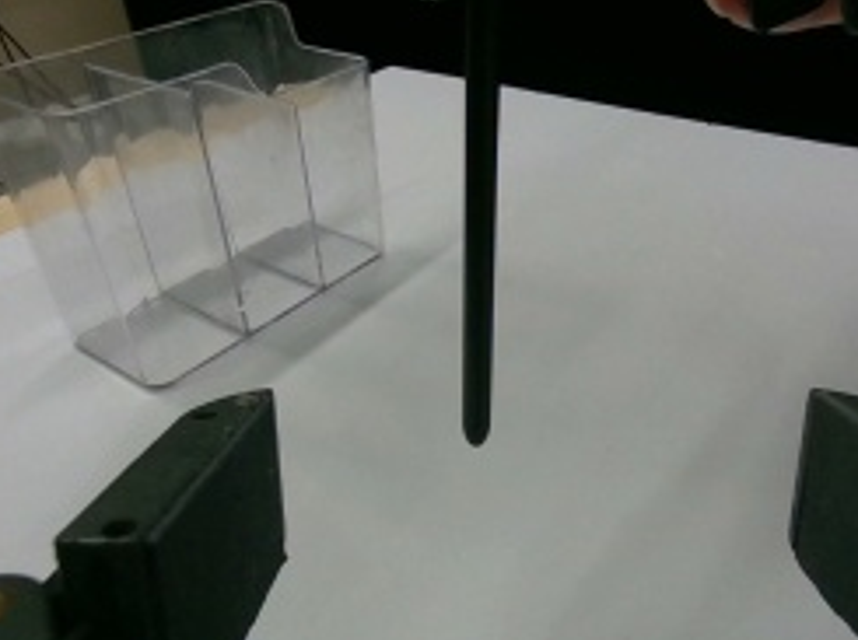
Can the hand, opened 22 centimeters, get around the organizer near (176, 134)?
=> yes
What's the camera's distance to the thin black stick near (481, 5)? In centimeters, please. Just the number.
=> 11.9
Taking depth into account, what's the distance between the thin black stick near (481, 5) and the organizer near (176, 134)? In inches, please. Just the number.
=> 6.0
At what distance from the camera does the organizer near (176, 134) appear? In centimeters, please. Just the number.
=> 23.7
